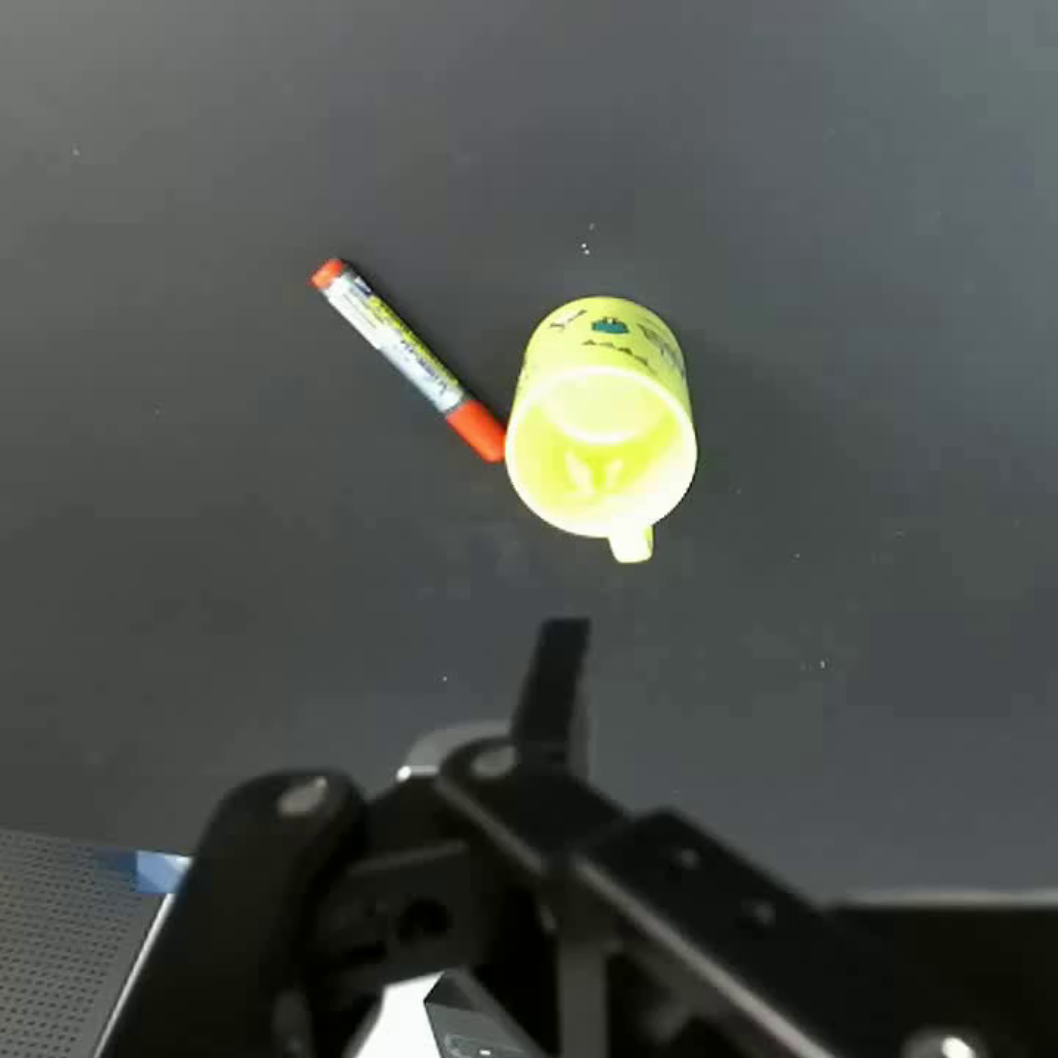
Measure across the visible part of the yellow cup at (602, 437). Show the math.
Physical span ≈ 11.9 cm
Edge pixels: (580, 535), (634, 304)
Span in the image = sqrt((634 - 580)^2 + (535 - 304)^2) = 237 px
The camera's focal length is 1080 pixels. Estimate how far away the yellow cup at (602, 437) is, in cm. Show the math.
Depth = focal length * physical span / span in the image = 1080 * 11.9 / 237 = 54.2 cm
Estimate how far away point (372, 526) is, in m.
0.614
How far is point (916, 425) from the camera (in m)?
0.596
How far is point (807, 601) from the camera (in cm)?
65.4
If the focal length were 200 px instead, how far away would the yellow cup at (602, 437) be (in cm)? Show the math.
Depth = focal length * physical span / span in the image = 200 * 11.9 / 237 = 10.0 cm
